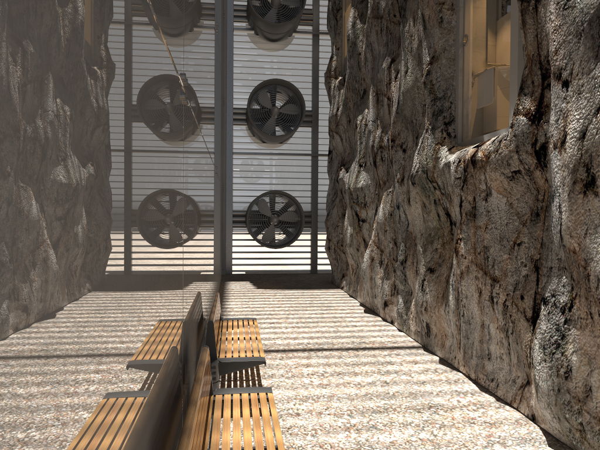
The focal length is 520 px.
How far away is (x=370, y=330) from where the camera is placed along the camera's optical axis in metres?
7.97

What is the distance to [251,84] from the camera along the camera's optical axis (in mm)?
15550

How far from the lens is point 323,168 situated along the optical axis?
15868mm

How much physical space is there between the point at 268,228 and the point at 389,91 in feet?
22.9

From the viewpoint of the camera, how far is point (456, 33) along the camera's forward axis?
6.28 metres

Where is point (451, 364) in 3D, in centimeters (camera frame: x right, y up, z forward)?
(179, -165, 614)

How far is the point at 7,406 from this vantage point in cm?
73

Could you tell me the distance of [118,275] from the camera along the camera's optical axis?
142 centimetres

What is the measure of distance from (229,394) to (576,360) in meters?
2.53

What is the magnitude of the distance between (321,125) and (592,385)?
13.0m

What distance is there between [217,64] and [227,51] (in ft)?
20.0

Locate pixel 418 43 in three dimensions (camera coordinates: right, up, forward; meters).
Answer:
(1.64, 2.53, 7.24)

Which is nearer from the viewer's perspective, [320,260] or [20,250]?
[20,250]

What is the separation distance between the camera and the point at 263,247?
1568 cm

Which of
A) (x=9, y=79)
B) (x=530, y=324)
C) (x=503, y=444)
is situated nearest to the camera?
(x=9, y=79)

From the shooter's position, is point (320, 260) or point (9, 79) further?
point (320, 260)

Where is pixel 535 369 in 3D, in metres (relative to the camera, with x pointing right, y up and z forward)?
(1.88, -1.15, 4.13)

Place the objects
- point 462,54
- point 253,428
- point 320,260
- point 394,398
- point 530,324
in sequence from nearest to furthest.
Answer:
1. point 253,428
2. point 530,324
3. point 394,398
4. point 462,54
5. point 320,260

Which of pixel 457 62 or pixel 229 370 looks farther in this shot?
pixel 457 62

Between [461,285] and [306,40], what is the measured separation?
12.0 m

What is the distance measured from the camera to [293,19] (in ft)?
46.5

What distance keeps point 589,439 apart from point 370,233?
635 cm

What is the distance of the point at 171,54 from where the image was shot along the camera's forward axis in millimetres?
2591
